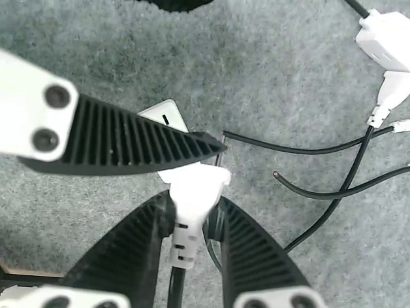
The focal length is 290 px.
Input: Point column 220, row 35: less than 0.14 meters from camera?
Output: No
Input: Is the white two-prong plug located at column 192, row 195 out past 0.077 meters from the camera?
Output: Yes
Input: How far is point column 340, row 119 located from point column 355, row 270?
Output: 0.135 meters
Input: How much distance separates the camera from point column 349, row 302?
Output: 0.261 meters
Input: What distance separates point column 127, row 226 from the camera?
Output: 0.099 meters
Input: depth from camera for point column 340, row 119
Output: 0.213 meters
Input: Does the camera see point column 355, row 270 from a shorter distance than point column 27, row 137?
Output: No
